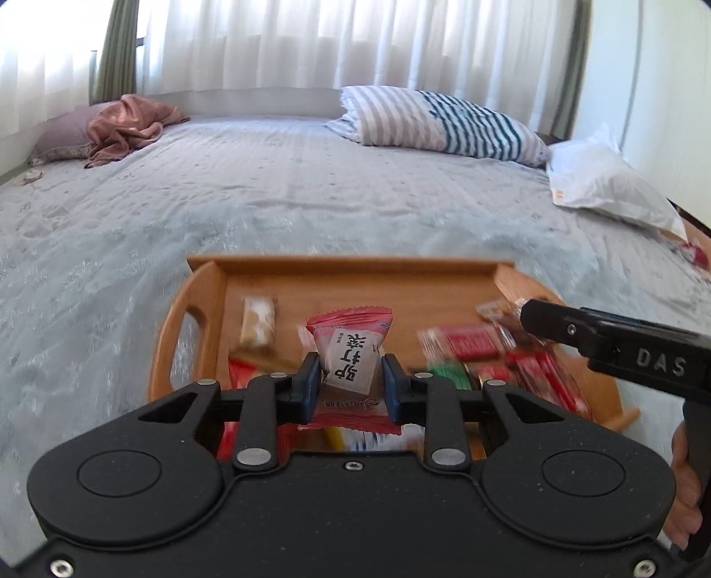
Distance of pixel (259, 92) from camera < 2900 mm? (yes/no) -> Yes.
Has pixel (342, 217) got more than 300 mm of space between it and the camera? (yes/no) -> Yes.
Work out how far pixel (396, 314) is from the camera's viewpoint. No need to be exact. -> 294 mm.
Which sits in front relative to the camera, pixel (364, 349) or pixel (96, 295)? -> Pixel (364, 349).
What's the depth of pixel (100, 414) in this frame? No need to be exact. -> 159 mm.
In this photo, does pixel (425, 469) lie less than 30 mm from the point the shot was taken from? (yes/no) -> No.
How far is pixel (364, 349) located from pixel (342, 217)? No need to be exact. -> 342 mm.
